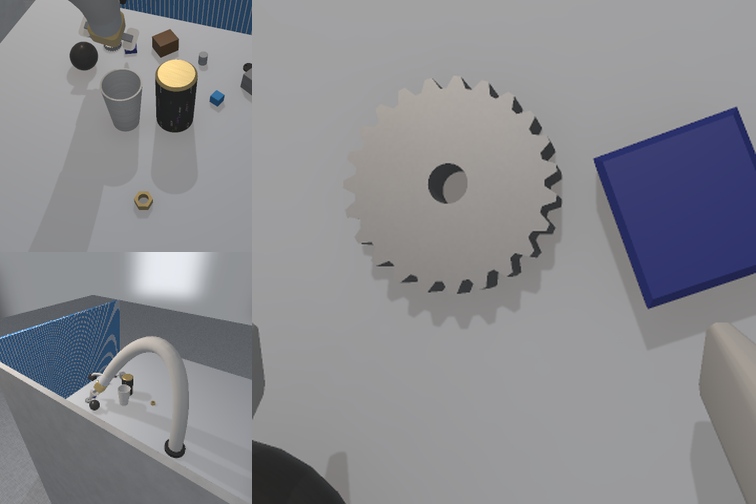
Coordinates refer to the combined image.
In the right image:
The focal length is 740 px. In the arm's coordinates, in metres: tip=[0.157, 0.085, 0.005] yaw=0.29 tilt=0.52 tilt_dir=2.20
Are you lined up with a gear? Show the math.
Gear: pixel (420, 174)
Spot straight below the gripper: (517, 336)
Gap right in the picture: about -0.015 m
Gap up in the picture: about 0.029 m
Picture right, in the arm's axes = (cos(yaw), sin(yaw)) = (cos(0.29), sin(0.29)) = (0.958, 0.286)
Picture up, in the arm's axes = (-sin(yaw), cos(yaw)) = (-0.286, 0.958)
Move = gap right * picture right + gap up * picture up = -0.015 * (0.958, 0.286) + 0.029 * (-0.286, 0.958) = (-0.023, 0.023) m
Target = tip + move = (0.157, 0.085) + (-0.023, 0.023) = (0.134, 0.108) m
Length of the move = sqrt((-0.023)^2 + 0.023^2) = 0.033 m
Lined up (within 0.02 m)? 0.033 >= 0.02, so no
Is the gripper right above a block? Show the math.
Block: pixel (694, 208)
Spot straight below the gripper: (517, 336)
Gap right in the picture: about 0.032 m
Gap up in the picture: about 0.022 m
Picture right, in the arm's axes = (cos(yaw), sin(yaw)) = (cos(0.29), sin(0.29)) = (0.958, 0.286)
Picture up, in the arm's axes = (-sin(yaw), cos(yaw)) = (-0.286, 0.958)
Move = gap right * picture right + gap up * picture up = 0.032 * (0.958, 0.286) + 0.022 * (-0.286, 0.958) = (0.024, 0.030) m
Target = tip + move = (0.157, 0.085) + (0.024, 0.030) = (0.181, 0.115) m
Length of the move = sqrt(0.024^2 + 0.030^2) = 0.038 m
Lined up (within 0.02 m)? 0.038 >= 0.02, so no
